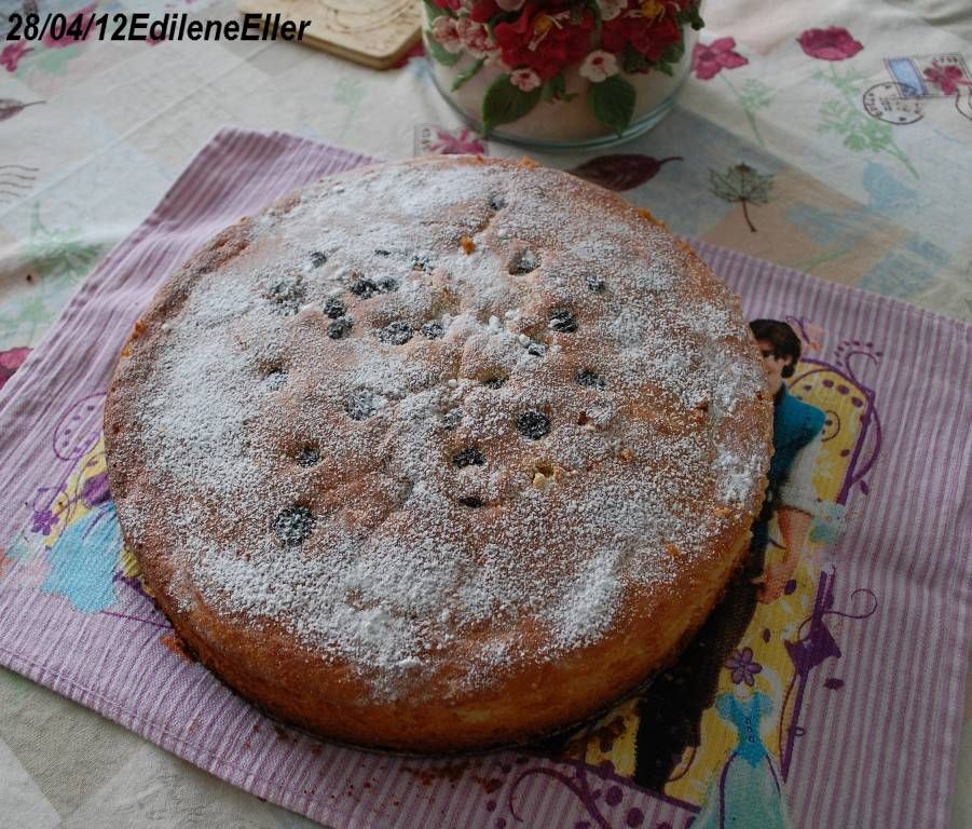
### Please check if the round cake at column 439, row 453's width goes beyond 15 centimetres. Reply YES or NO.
YES

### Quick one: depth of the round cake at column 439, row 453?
~551 millimetres

